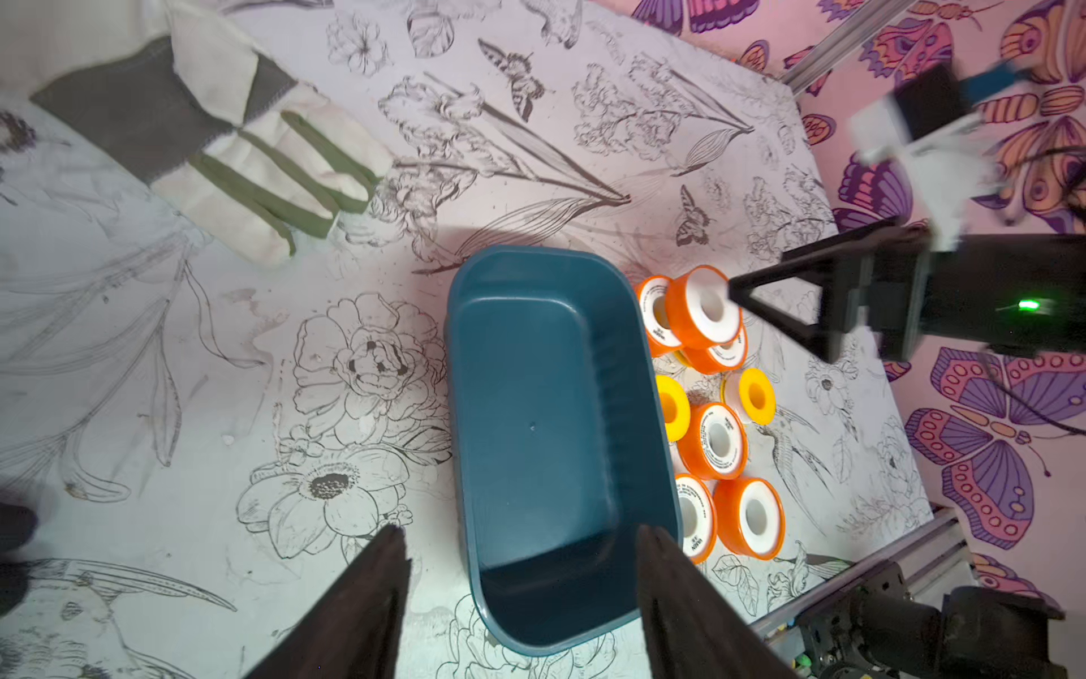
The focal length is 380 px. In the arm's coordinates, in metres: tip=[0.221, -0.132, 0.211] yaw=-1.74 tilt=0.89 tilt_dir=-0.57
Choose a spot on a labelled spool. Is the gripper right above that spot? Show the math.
Labelled spool: pixel (650, 291)
Spot straight below the gripper: (401, 500)
Gap right in the picture ≈ 0.200 m
Gap up in the picture ≈ 0.167 m
Picture right, in the arm's axes = (cos(yaw), sin(yaw)) = (cos(-1.74), sin(-1.74)) = (-0.168, -0.986)
Picture up, in the arm's axes = (-sin(yaw), cos(yaw)) = (0.986, -0.168)
Move = gap right × picture right + gap up × picture up = 0.200 × (-0.168, -0.986) + 0.167 × (0.986, -0.168) = (0.131, -0.225) m
New position = tip + move = (0.221, -0.132) + (0.131, -0.225) = (0.352, -0.357) m
Length of the move = √(0.131² + (-0.225)²) = 0.260 m
Lined up (within 0.02 m)? 0.260 ≥ 0.02, so no
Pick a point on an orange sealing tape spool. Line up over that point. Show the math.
Orange sealing tape spool: pixel (748, 505)
Spot straight below the gripper: (401, 500)
Gap right in the picture ≈ 0.343 m
Gap up in the picture ≈ -0.014 m
Picture right, in the arm's axes = (cos(yaw), sin(yaw)) = (cos(-1.74), sin(-1.74)) = (-0.168, -0.986)
Picture up, in the arm's axes = (-sin(yaw), cos(yaw)) = (0.986, -0.168)
Move = gap right × picture right + gap up × picture up = 0.343 × (-0.168, -0.986) + (-0.014) × (0.986, -0.168) = (-0.071, -0.336) m
New position = tip + move = (0.221, -0.132) + (-0.071, -0.336) = (0.150, -0.468) m
Length of the move = √((-0.071)² + (-0.336)²) = 0.343 m
Already lined up (within 0.02 m)? 0.343 ≥ 0.02, so no
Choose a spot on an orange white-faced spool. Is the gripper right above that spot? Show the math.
Orange white-faced spool: pixel (703, 314)
Spot straight below the gripper: (401, 500)
Gap right in the picture ≈ 0.234 m
Gap up in the picture ≈ 0.140 m
Picture right, in the arm's axes = (cos(yaw), sin(yaw)) = (cos(-1.74), sin(-1.74)) = (-0.168, -0.986)
Picture up, in the arm's axes = (-sin(yaw), cos(yaw)) = (0.986, -0.168)
Move = gap right × picture right + gap up × picture up = 0.234 × (-0.168, -0.986) + 0.140 × (0.986, -0.168) = (0.099, -0.254) m
New position = tip + move = (0.221, -0.132) + (0.099, -0.254) = (0.320, -0.386) m
Length of the move = √(0.099² + (-0.254)²) = 0.273 m
Lined up (within 0.02 m)? 0.273 ≥ 0.02, so no
